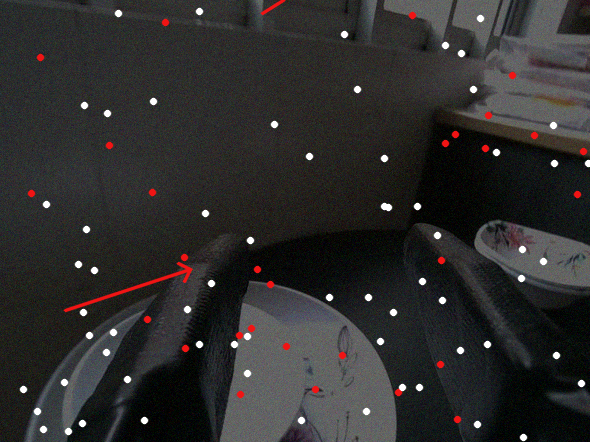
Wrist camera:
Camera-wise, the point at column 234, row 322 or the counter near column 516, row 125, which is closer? point at column 234, row 322
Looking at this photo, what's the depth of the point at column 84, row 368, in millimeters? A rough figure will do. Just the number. 226
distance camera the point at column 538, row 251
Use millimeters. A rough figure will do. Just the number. 488
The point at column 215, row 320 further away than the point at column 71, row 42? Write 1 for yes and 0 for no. 0
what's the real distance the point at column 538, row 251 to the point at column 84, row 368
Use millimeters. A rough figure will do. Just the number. 522
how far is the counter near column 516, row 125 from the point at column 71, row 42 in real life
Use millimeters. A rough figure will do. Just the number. 605
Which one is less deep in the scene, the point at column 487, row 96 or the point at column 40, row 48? point at column 40, row 48
